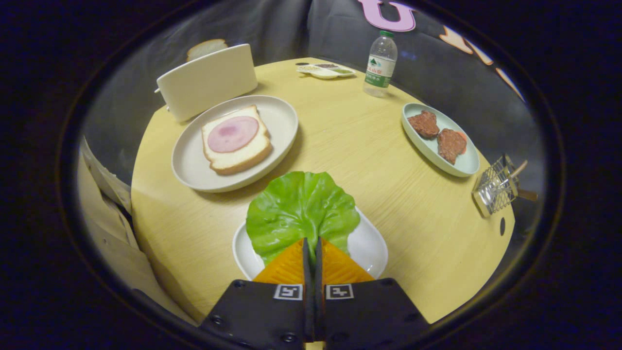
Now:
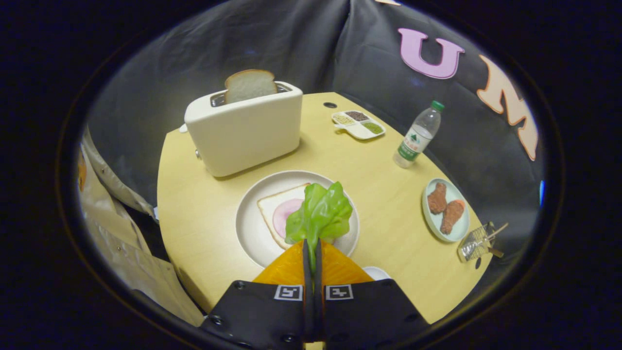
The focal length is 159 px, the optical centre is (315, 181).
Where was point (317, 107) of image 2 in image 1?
[288, 66]
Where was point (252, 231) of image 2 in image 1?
[196, 153]
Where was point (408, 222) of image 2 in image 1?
[386, 141]
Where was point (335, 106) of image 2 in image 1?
[307, 64]
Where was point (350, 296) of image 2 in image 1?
on the gripper
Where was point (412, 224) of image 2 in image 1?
[392, 144]
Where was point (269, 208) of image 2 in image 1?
[213, 129]
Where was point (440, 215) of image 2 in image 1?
[434, 141]
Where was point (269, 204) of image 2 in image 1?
[214, 127]
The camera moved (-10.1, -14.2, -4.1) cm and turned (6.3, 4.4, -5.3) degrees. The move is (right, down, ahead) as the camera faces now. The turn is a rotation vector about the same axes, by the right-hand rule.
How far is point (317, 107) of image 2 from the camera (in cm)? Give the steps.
In image 1: (288, 66)
Lens distortion: too large to triangulate
Depth ≈ 53.8 cm
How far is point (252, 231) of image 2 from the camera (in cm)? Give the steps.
In image 1: (196, 153)
Lens distortion: too large to triangulate
Depth ≈ 23.5 cm
